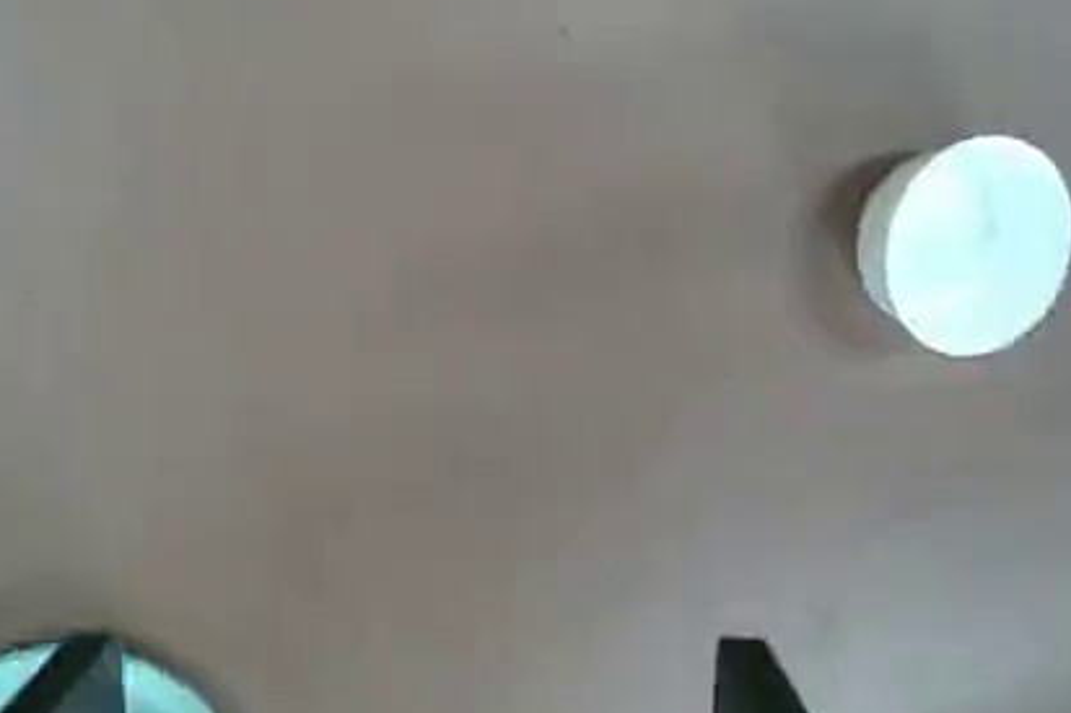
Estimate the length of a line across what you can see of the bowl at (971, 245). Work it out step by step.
Physical span ~ 11.8 cm
Opposite edges: (942, 147), (993, 351)
Span in pixels = sqrt((993 - 942)**2 + (351 - 147)**2) = 210 px
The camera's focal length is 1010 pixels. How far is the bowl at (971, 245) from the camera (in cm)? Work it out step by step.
Distance = focal length * physical span / span in pixels = 1010 * 11.8 / 210 = 56.8 cm
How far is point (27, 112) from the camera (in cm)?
45.5
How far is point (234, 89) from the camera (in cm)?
47.5
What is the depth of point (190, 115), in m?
0.472
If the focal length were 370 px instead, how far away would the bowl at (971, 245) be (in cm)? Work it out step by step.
Distance = focal length * physical span / span in pixels = 370 * 11.8 / 210 = 20.8 cm
